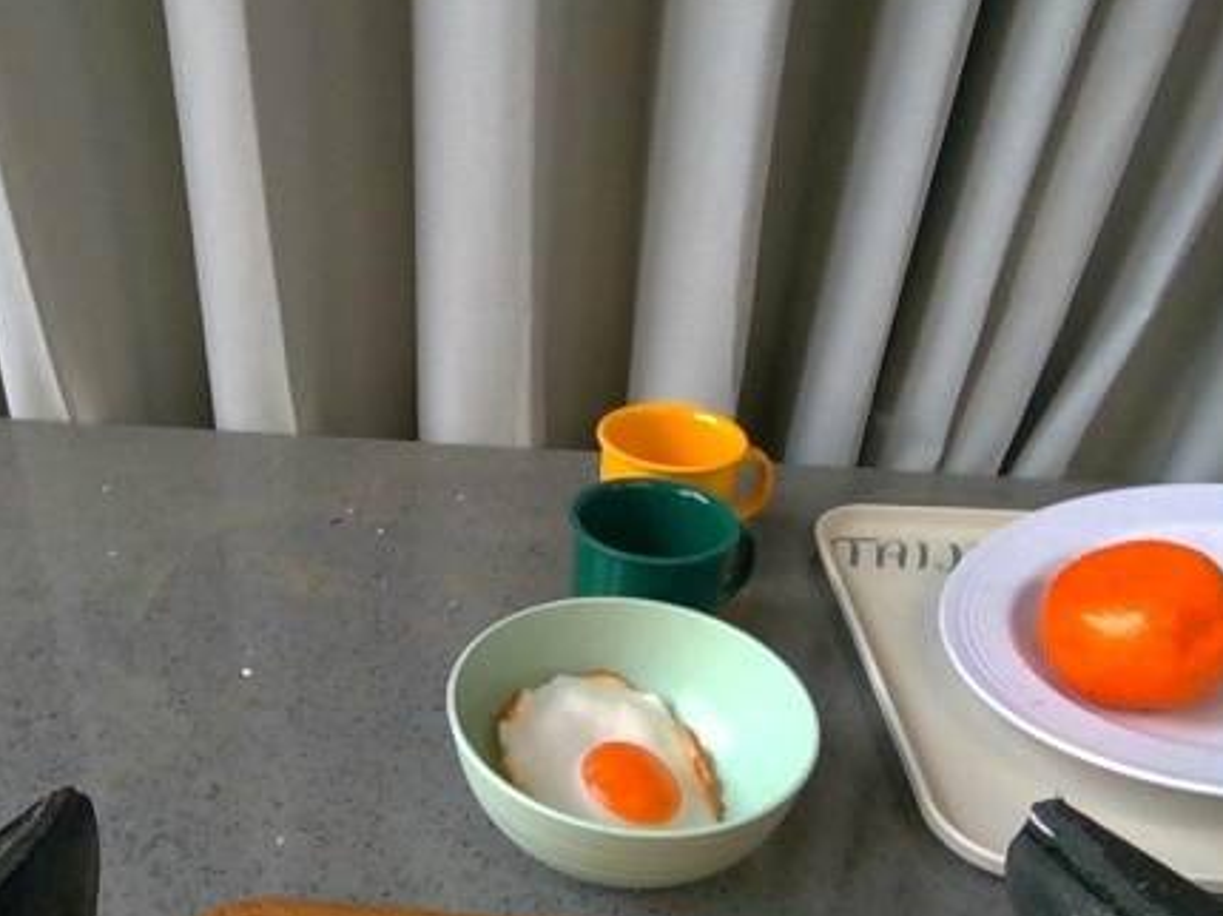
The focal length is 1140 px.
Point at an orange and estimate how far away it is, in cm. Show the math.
Position in the image: (1141, 618)
Opposite edges: (1143, 539), (1143, 706)
Size in pixels = 706 − 539 = 167 px
Physical size ≈ 7.3 cm
Depth = focal length × physical size / size in pixels = 1140 × 7.3 / 167 = 49.8 cm
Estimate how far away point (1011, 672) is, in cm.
47.9
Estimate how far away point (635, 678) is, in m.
0.459
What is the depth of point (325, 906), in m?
0.378
